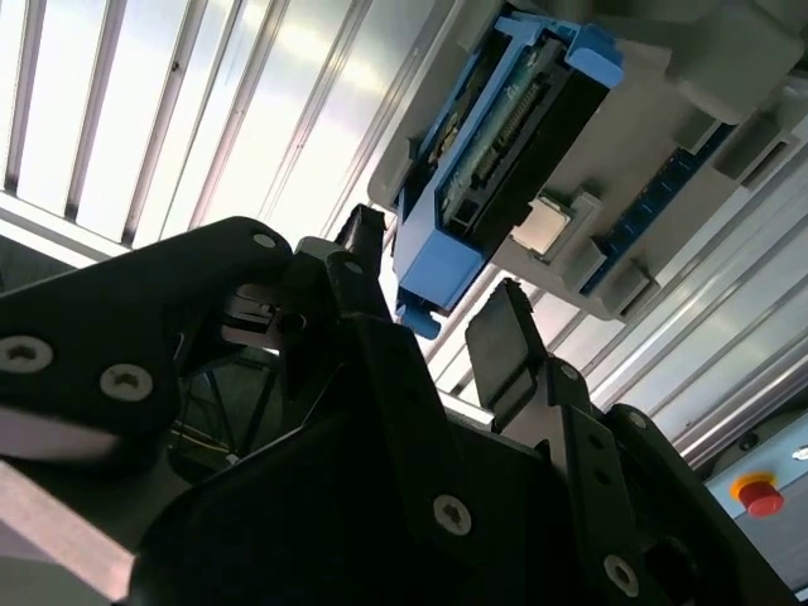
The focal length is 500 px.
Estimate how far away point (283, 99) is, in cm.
30.4
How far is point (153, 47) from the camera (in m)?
0.291
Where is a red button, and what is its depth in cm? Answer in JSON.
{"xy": [761, 499], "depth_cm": 39.9}
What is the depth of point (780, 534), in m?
0.465
